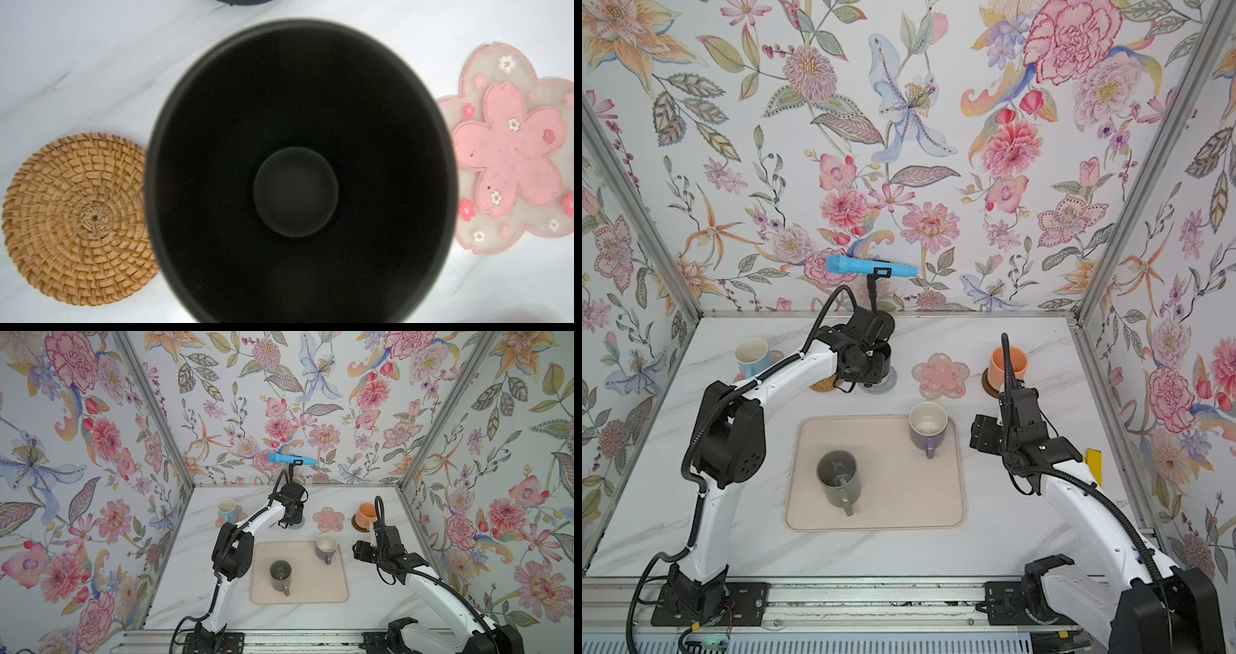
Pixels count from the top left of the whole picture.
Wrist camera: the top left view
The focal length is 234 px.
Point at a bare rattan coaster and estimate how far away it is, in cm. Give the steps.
Position in the image: (77, 219)
Endpoints: (68, 136), (86, 305)
Span in the image = sqrt((86 - 68)**2 + (305 - 136)**2) = 170 px
Actual span ~ 10.6 cm
Depth = focal length * actual span / span in the image = 234 * 10.6 / 170 = 14.6 cm
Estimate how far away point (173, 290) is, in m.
0.06
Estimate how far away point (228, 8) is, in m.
0.17
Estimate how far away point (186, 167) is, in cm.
7.6
